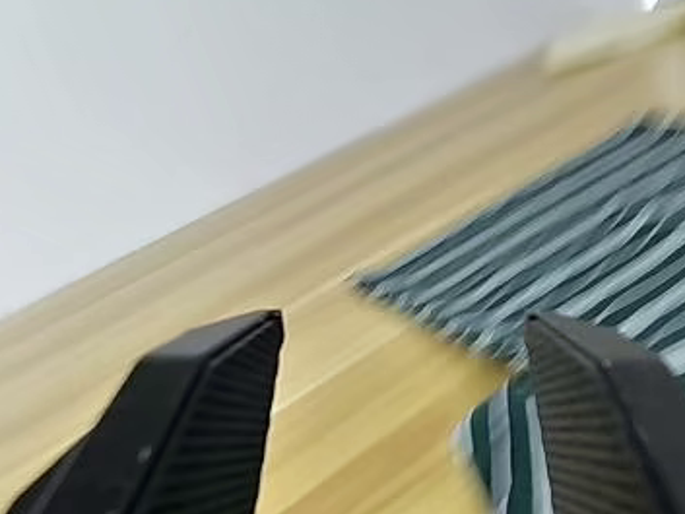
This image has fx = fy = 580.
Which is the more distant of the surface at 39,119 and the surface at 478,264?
the surface at 39,119

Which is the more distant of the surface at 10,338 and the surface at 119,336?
the surface at 10,338

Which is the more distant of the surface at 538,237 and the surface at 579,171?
the surface at 579,171

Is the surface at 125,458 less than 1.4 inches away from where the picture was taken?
no

